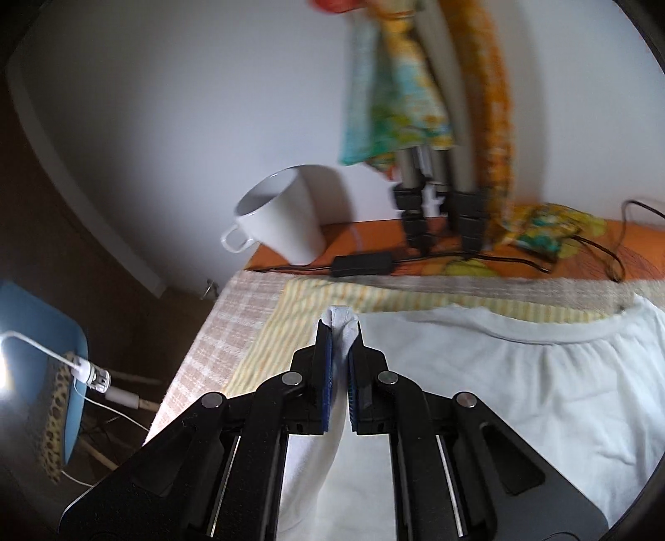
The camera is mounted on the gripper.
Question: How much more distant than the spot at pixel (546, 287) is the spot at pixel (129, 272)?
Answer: 94.0 cm.

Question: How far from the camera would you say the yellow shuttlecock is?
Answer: I don't see any yellow shuttlecock in this image.

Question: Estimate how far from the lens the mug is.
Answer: 25.4 cm.

